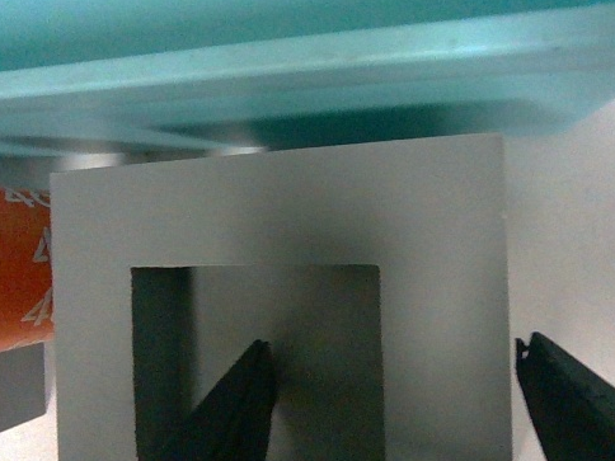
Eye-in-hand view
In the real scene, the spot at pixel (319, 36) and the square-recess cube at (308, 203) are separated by 3.1 cm, point to point.
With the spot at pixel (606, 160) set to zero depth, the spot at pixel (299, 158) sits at -5.1 cm.
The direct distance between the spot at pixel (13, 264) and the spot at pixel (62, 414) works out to 4.3 cm.
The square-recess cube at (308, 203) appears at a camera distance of 9.3 cm.
